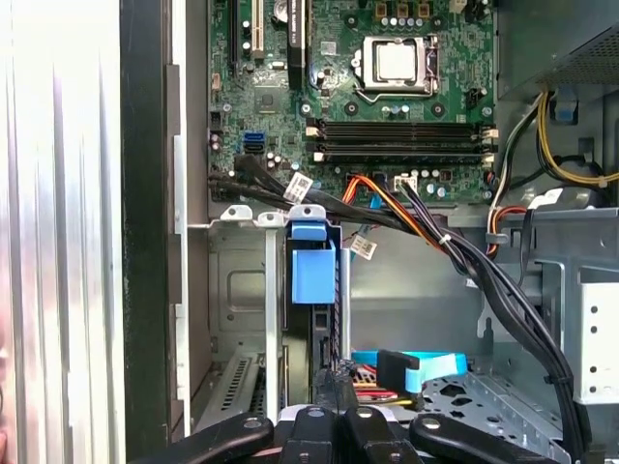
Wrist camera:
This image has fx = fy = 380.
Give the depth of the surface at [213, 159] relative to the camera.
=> 32.0 centimetres
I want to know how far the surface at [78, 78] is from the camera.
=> 33.2 centimetres
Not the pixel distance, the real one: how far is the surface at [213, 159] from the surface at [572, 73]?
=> 28.6 centimetres
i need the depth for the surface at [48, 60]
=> 33.1 centimetres
